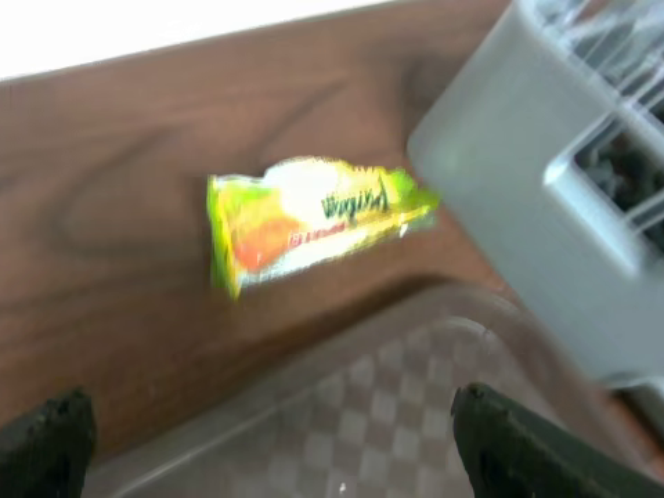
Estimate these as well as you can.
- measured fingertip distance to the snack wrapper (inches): 6
